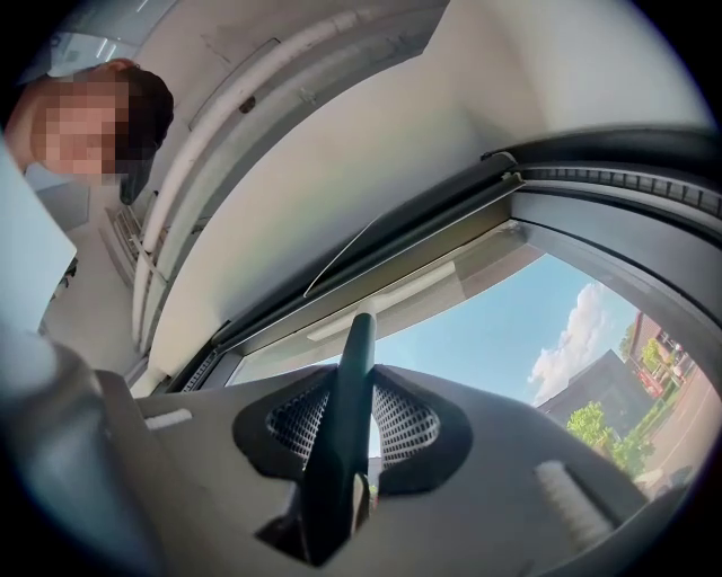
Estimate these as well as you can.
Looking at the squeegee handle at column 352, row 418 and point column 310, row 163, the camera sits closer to the squeegee handle at column 352, row 418.
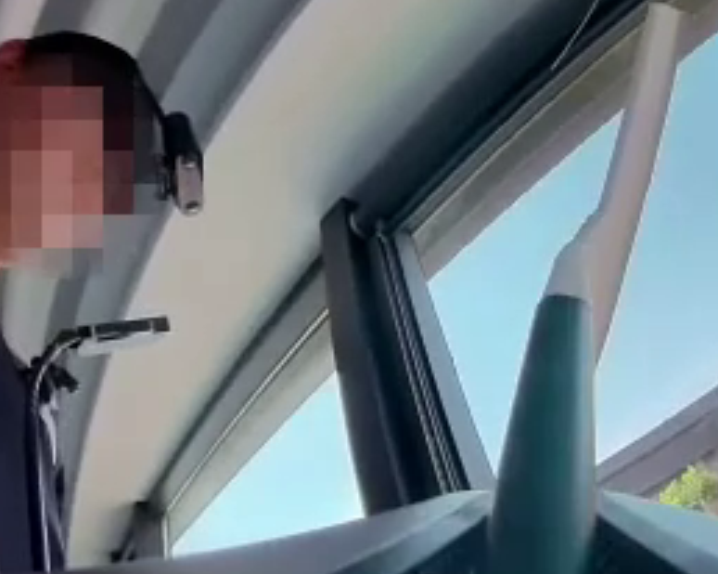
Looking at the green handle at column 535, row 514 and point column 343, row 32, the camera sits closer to the green handle at column 535, row 514.
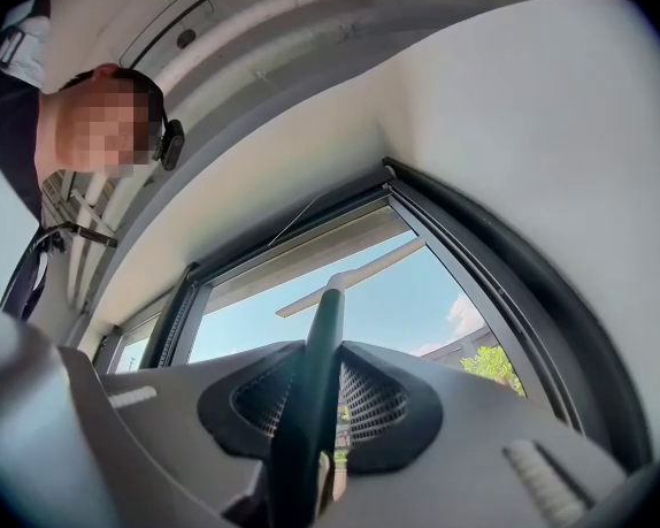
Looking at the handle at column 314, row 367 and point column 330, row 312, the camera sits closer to the handle at column 314, row 367.
